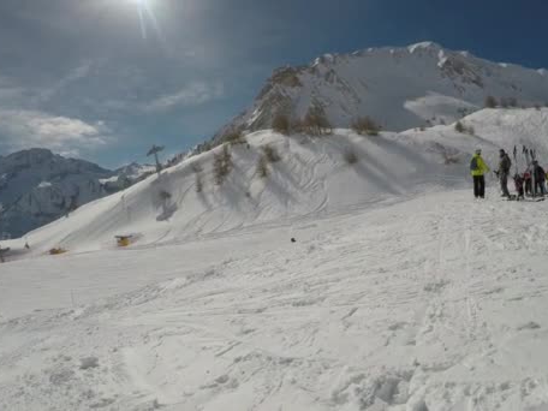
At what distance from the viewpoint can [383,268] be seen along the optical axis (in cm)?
710

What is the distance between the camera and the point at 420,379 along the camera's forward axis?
3532 mm

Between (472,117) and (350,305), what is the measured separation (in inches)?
1484

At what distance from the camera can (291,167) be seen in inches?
1137

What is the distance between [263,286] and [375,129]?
27906 millimetres

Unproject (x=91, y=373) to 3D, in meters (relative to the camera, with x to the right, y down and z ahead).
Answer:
(-2.52, 2.32, 5.16)

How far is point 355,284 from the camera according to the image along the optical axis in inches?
260

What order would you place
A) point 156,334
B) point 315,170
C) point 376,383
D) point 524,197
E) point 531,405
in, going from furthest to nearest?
1. point 315,170
2. point 524,197
3. point 156,334
4. point 376,383
5. point 531,405

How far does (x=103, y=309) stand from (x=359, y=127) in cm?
2806

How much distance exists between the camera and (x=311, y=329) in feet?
16.7

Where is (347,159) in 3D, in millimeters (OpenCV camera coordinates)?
(5389, -3397, 28434)

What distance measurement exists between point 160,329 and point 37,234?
35.6m

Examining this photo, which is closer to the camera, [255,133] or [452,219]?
[452,219]

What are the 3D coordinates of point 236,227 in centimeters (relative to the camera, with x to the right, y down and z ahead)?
(-232, 135, 2311)

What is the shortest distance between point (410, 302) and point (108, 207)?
31.1 meters

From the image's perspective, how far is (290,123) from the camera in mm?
35737

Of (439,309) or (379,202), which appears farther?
(379,202)

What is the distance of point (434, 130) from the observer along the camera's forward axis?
33.8 m

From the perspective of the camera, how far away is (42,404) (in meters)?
4.43

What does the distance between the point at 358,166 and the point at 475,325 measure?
24.0 meters

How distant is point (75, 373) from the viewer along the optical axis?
5.19 meters

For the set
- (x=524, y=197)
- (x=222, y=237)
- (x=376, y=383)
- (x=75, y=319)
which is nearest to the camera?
(x=376, y=383)
